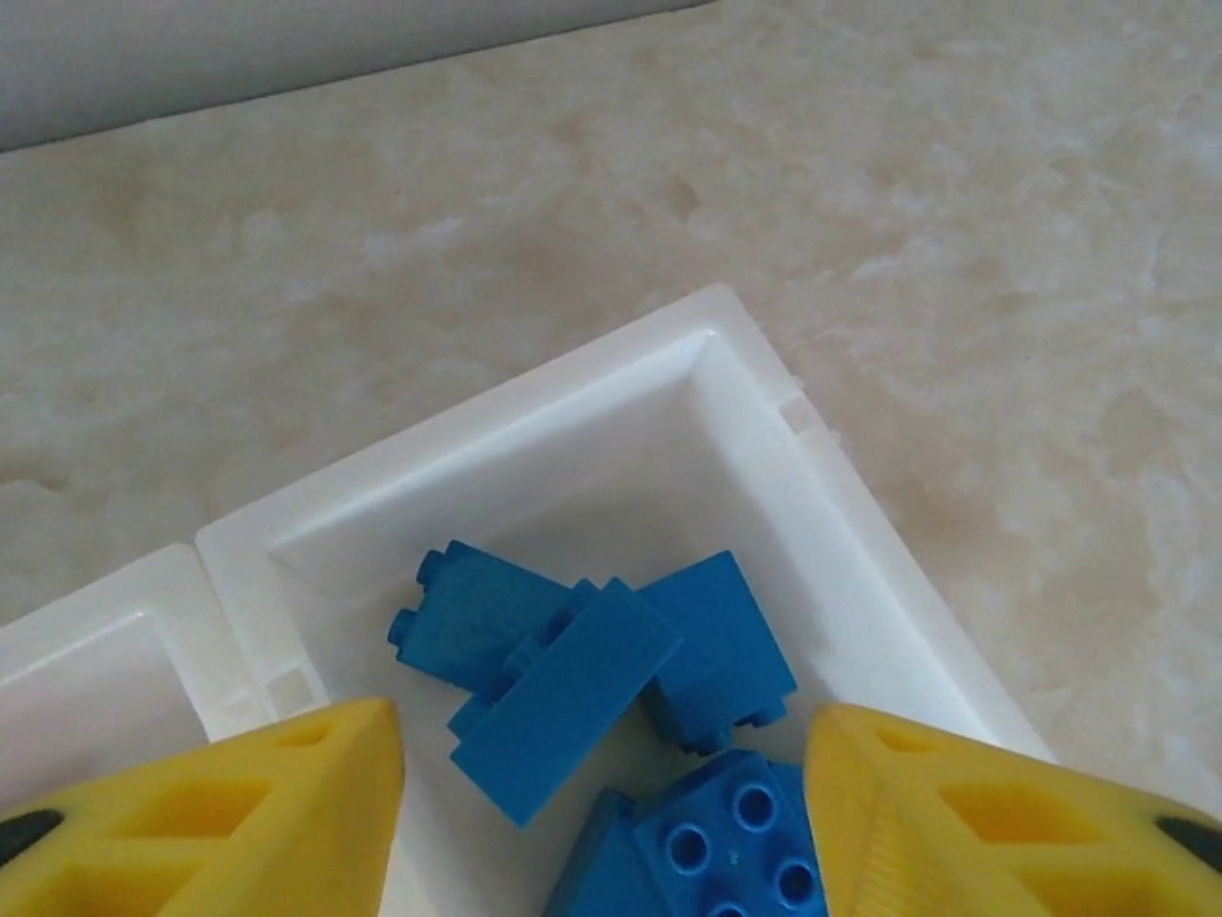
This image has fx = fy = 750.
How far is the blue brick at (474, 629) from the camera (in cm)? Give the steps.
True size ≈ 3.1 cm
Endpoints: (451, 683), (504, 560)
Size in pixels = √((504 − 451)² + (683 − 560)²) = 134 px
Depth = focal length × true size / size in pixels = 750 × 3.1 / 134 = 17.4 cm
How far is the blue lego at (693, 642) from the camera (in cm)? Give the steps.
True size ≈ 3.9 cm
Endpoints: (662, 580), (736, 725)
Size in pixels = √((736 − 662)² + (725 − 580)²) = 163 px
Depth = focal length × true size / size in pixels = 750 × 3.9 / 163 = 17.9 cm
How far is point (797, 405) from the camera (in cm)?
15.9
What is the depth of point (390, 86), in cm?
27.0
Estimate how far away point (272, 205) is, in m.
0.250
